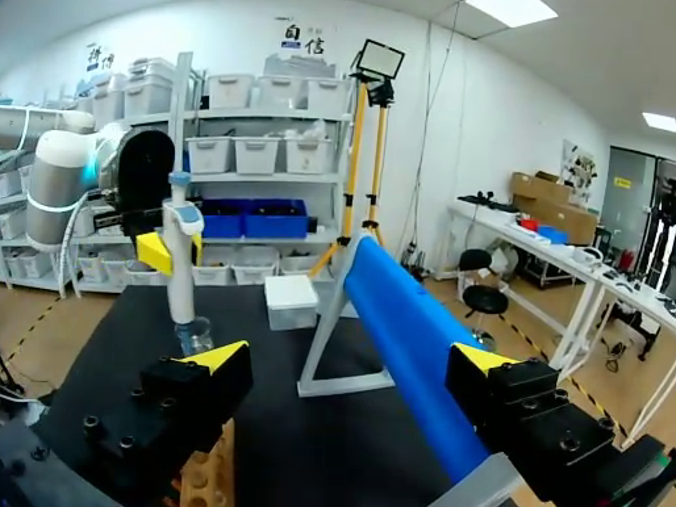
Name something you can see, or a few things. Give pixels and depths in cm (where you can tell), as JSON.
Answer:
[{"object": "glass beaker", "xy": [195, 334]}, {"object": "blue bar", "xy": [404, 351], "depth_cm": 18.9}]

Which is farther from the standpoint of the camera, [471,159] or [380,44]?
[471,159]

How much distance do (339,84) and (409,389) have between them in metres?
1.824

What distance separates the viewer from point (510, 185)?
9.136 ft

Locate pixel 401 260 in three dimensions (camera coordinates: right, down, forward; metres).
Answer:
(0.636, 0.072, 2.727)

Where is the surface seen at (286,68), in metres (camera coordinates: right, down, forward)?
(-0.444, -1.503, 1.880)

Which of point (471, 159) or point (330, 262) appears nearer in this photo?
point (330, 262)

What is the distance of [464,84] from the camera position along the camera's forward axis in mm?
2240

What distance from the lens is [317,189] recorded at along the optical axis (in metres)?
2.314

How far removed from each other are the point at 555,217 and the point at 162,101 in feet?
12.134

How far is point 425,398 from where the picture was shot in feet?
0.501

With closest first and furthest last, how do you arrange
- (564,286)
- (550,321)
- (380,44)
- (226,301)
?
(226,301) < (380,44) < (550,321) < (564,286)

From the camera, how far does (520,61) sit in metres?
2.174

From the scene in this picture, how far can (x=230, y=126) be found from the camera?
188.4 centimetres

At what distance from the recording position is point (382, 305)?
238 millimetres

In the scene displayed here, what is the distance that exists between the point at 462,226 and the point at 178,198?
9.534 ft

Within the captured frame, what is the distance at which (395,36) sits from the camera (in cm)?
193.6

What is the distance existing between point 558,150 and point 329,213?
11.016 feet
